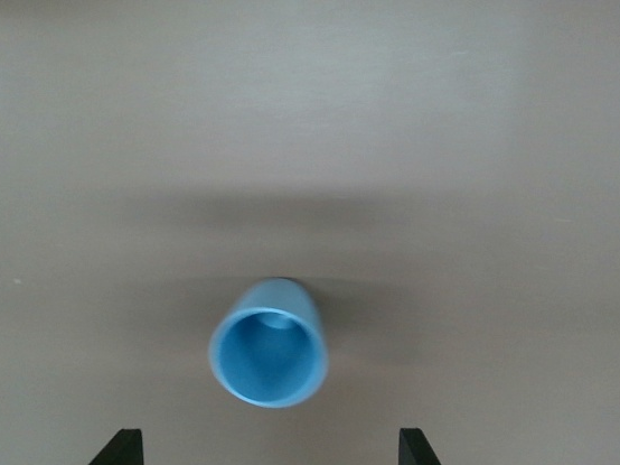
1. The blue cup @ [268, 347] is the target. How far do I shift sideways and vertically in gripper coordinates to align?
Left 1.9 cm, down 2.5 cm.
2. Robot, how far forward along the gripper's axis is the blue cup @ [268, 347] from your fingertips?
22.7 cm.
